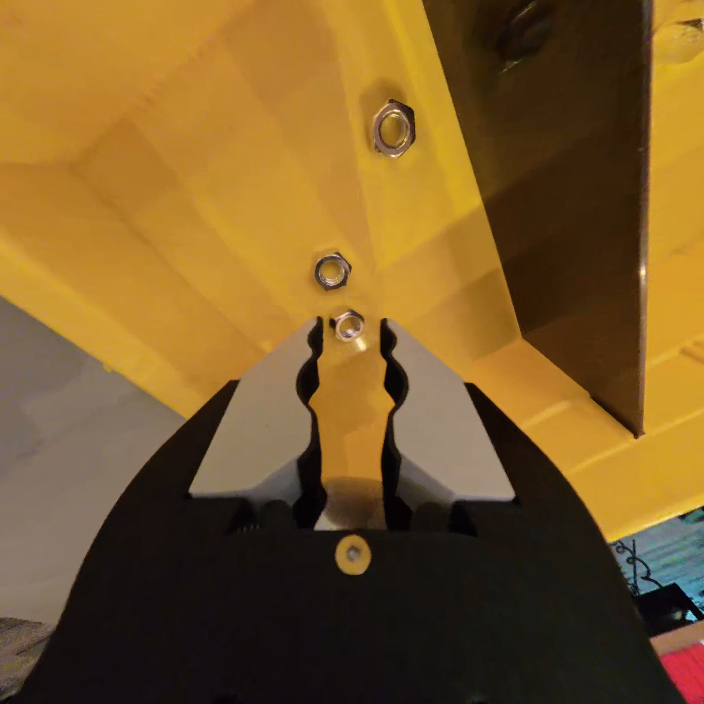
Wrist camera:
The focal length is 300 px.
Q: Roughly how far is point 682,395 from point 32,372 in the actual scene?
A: 29.8 cm.
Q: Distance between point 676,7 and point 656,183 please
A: 6.5 cm.
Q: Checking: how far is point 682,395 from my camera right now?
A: 12.3 cm.
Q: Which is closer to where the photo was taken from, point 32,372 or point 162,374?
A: Point 162,374.
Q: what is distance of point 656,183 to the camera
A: 14.3 cm.
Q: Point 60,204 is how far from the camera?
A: 9.5 cm.
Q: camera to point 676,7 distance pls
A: 10.5 cm.
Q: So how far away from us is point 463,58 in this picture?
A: 9.6 cm.
